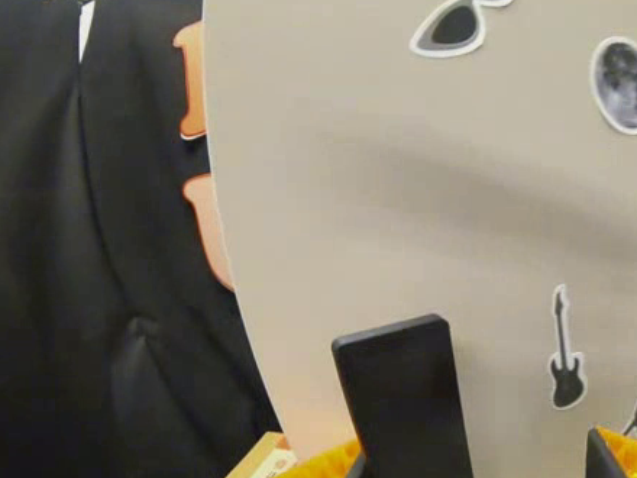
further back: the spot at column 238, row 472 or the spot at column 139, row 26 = the spot at column 139, row 26
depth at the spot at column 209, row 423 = 41.1 inches
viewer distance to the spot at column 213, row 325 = 40.3 inches
